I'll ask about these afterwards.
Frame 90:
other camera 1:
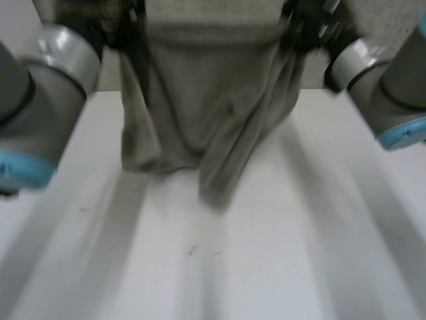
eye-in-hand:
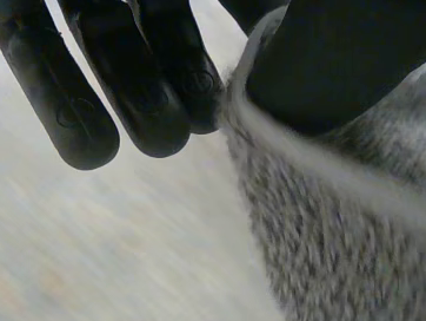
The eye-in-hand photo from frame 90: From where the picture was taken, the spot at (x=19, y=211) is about 60 centimeters away.
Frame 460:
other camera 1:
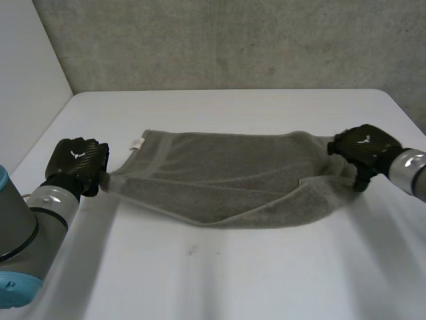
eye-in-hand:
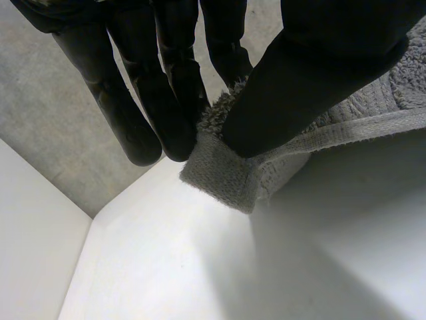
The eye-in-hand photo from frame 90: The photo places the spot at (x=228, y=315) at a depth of 62 centimeters.
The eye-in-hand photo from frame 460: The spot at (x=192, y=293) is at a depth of 24 centimeters.
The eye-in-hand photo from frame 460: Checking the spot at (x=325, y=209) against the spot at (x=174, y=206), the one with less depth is the spot at (x=325, y=209).
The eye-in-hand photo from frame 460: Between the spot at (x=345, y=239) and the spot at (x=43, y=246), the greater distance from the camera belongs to the spot at (x=43, y=246).
